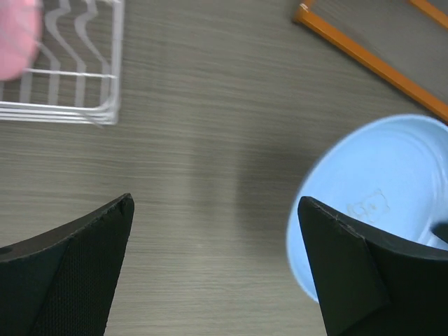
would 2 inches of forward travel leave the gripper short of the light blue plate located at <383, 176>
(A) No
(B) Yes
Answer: B
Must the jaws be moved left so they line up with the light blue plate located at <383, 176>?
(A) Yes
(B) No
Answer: B
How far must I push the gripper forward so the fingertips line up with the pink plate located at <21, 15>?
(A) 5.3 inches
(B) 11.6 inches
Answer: B
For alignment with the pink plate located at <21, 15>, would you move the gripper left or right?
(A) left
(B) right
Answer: A
